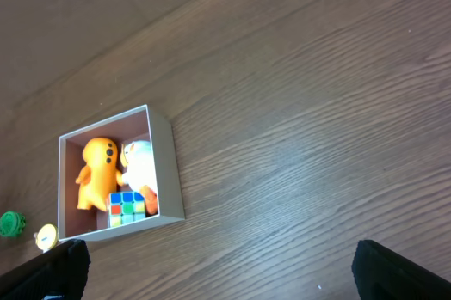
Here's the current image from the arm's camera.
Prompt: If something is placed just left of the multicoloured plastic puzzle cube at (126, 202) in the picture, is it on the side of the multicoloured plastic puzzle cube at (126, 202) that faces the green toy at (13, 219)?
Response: yes

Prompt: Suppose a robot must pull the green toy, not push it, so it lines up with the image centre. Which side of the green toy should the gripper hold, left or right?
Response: right

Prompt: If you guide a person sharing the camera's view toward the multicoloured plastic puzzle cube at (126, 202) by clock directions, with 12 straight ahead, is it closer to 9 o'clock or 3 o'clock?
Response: 9 o'clock

